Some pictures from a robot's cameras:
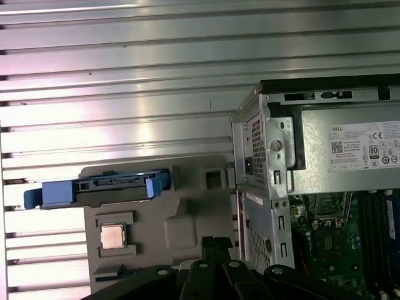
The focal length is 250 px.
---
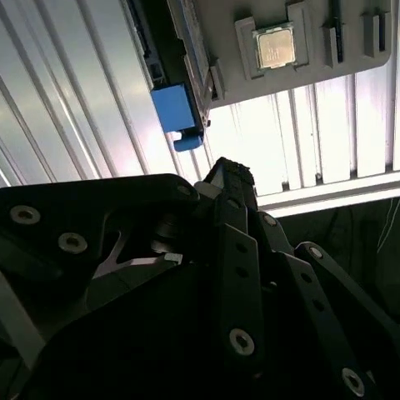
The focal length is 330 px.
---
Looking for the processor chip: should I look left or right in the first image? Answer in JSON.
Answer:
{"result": "left"}
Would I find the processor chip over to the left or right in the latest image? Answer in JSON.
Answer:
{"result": "right"}
